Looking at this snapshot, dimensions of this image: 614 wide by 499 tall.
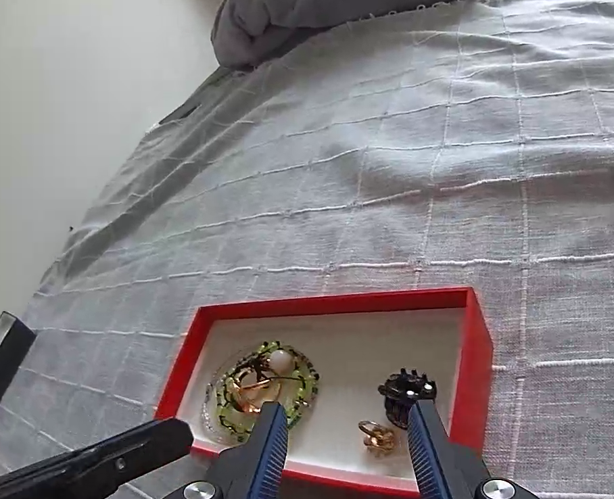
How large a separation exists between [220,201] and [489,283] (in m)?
0.34

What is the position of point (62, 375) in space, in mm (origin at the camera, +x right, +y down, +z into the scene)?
(-307, 143, 436)

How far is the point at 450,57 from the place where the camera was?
473mm

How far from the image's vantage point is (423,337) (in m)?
0.18

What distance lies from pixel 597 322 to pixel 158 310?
383 mm

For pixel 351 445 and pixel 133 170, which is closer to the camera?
pixel 351 445

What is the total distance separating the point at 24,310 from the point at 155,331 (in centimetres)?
45.6

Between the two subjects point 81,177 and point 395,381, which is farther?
point 81,177

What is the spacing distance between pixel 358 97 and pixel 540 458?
1.496 ft

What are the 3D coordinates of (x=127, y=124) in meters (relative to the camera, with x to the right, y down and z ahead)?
(-0.719, -0.516, 1.513)

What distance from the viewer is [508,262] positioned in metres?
0.24

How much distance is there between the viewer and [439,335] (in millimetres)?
180

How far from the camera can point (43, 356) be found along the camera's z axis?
49.8cm

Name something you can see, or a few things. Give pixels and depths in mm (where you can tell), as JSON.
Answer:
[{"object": "green bead bracelet", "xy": [266, 389]}, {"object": "gold ring", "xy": [376, 437]}, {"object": "black ornament", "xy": [406, 391]}, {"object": "red box", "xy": [476, 366], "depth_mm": 168}]

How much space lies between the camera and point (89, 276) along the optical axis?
0.58 meters

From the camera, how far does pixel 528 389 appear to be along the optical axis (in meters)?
0.18

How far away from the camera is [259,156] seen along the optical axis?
0.52 m

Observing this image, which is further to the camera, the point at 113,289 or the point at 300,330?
the point at 113,289
